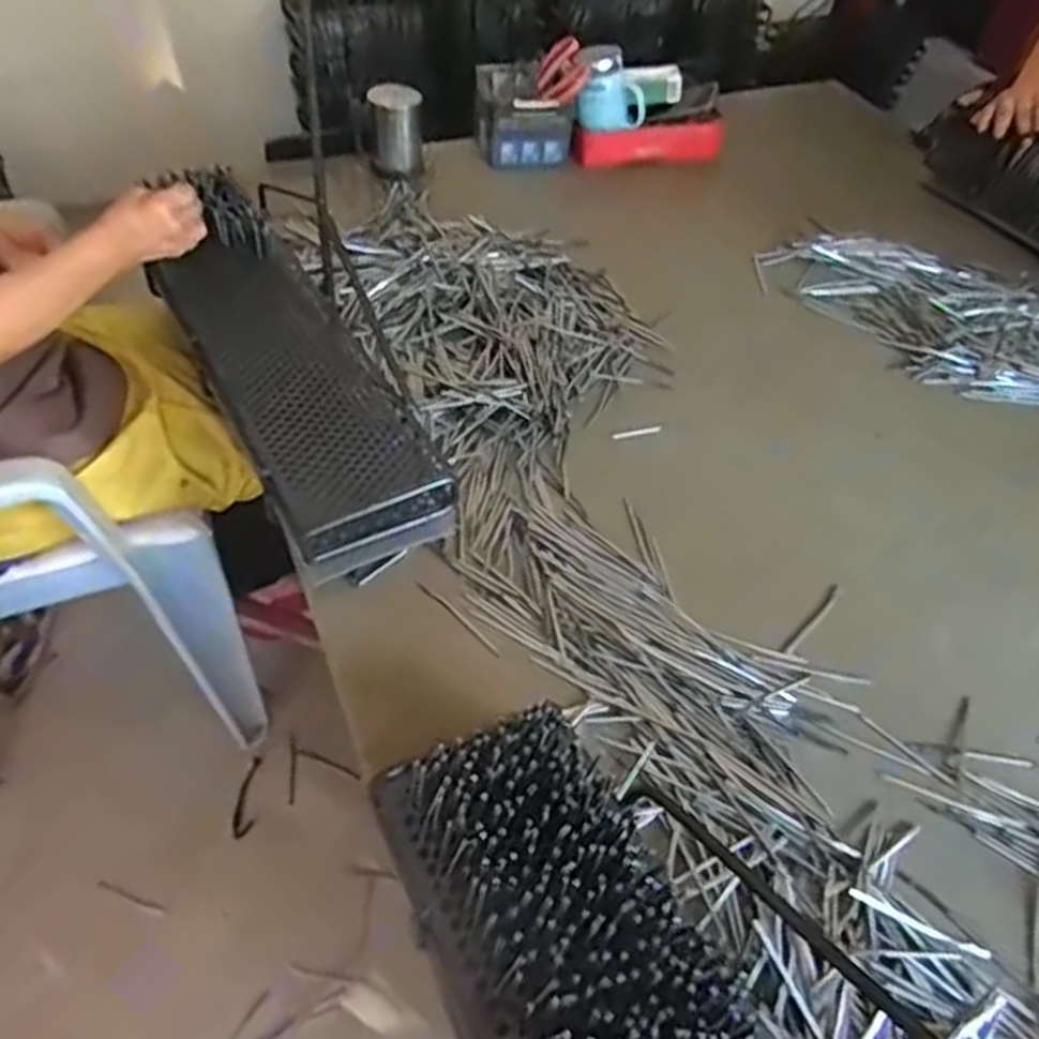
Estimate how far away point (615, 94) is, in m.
1.253
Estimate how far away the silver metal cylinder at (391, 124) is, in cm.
125.9
